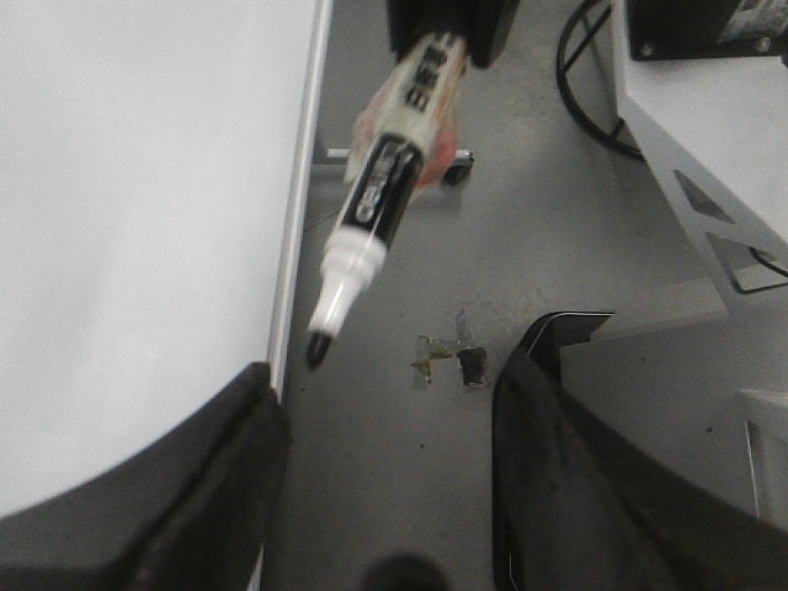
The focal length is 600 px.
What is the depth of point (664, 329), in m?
0.61
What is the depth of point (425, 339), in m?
1.00
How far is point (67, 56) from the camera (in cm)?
33.5
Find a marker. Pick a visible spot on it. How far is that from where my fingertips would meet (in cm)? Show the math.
Where the fingertips would meet: at (392, 443), depth ≈ 11.6 cm
Marker: at (416, 107), depth ≈ 15.6 cm
Forward = object depth − fingertip depth = 15.6 − 11.6 = 4.0 cm
Right of the fingertips ≈ 0.6 cm
Down from the fingertips ≈ -7.5 cm
Total distance = √(forward² + right² + down²) = √(4.0² + 0.6² + (-7.5)²) = 8.5 cm
